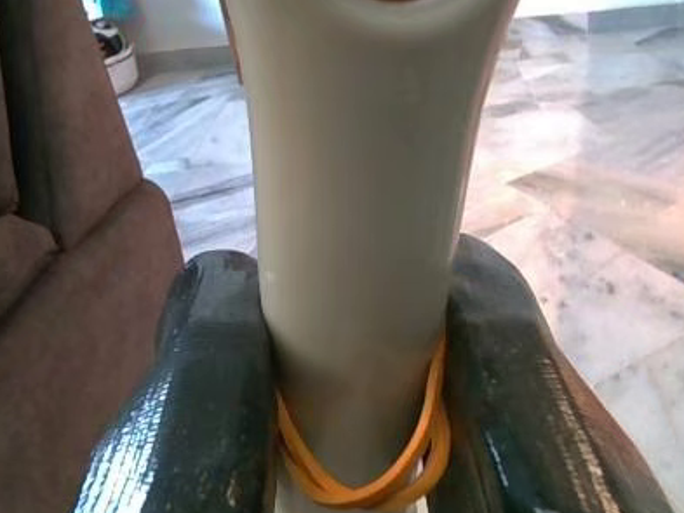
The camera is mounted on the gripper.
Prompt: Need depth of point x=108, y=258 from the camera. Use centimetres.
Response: about 88.9 cm

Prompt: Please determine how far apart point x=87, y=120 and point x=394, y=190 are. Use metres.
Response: about 0.870 m

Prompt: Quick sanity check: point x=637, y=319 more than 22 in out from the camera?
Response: yep

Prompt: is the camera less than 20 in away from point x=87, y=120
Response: nope

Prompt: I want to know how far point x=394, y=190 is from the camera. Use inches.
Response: about 2.5 in

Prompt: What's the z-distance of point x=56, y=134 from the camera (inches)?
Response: about 32.4 in

